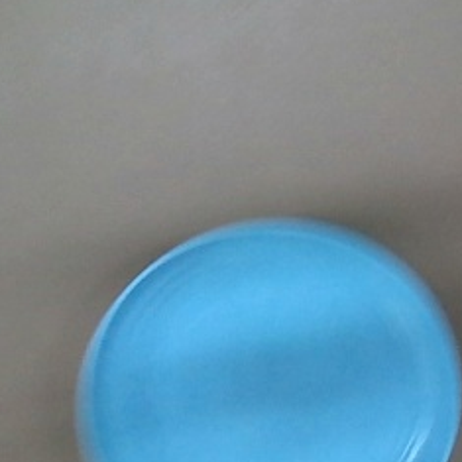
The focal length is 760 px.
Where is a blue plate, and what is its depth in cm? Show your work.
Location: (272, 382)
Edges: (79, 402), (461, 402)
Apparent size = 461 - 79 = 382 px
Actual size ≈ 20.0 cm
Distance = focal length * actual size / apparent size = 760 * 20.0 / 382 = 39.8 cm
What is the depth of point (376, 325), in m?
0.41
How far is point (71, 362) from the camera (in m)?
0.41
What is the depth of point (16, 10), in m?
0.37
